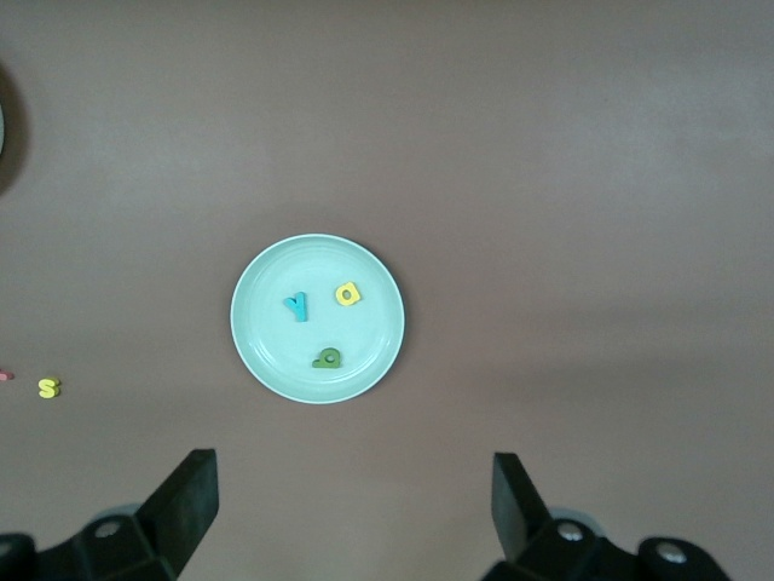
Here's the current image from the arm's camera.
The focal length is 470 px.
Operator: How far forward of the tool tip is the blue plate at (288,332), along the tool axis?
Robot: 39.3 centimetres
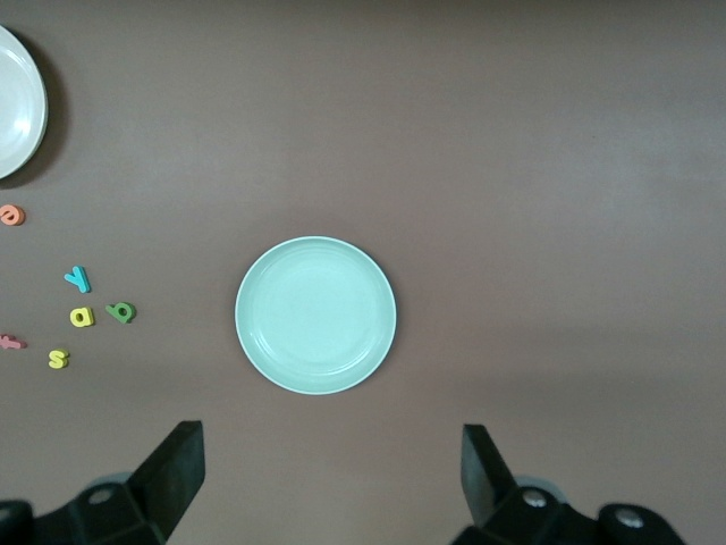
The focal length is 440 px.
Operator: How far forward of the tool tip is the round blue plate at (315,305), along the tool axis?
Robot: 39.6 centimetres
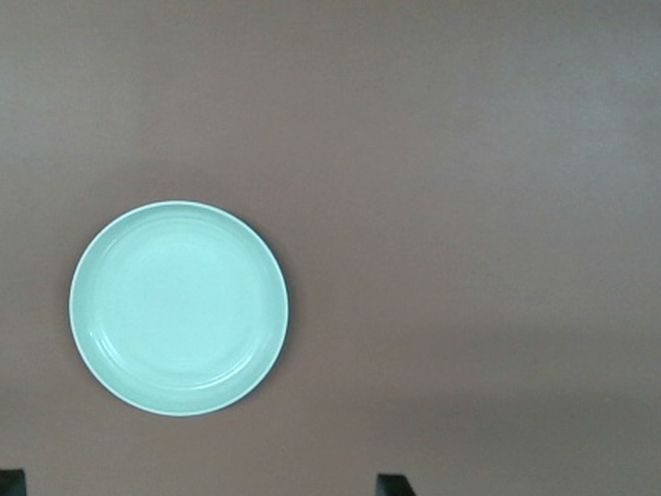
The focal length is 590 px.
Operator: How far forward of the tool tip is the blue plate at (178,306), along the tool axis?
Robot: 39.4 centimetres
